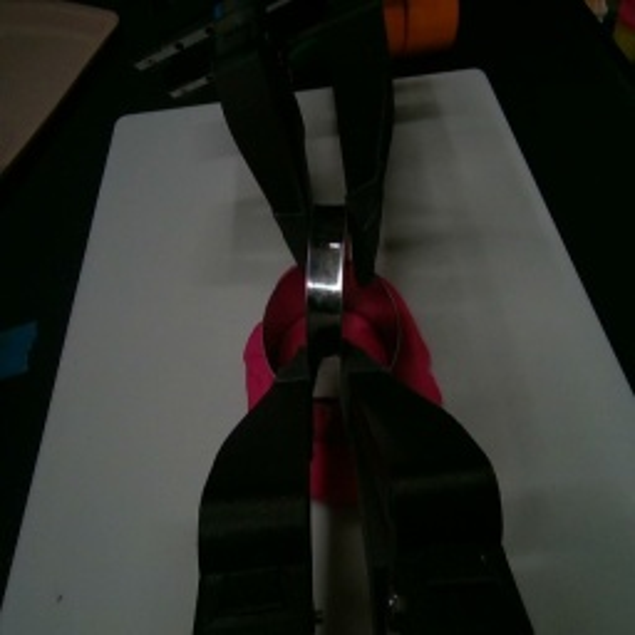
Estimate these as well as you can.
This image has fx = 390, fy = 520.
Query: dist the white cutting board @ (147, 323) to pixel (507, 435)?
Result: 15.5 centimeters
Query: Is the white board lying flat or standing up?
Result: lying flat
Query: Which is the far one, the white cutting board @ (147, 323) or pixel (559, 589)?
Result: the white cutting board @ (147, 323)
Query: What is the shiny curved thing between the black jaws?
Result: a metal ring
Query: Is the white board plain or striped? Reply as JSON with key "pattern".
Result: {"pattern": "plain"}
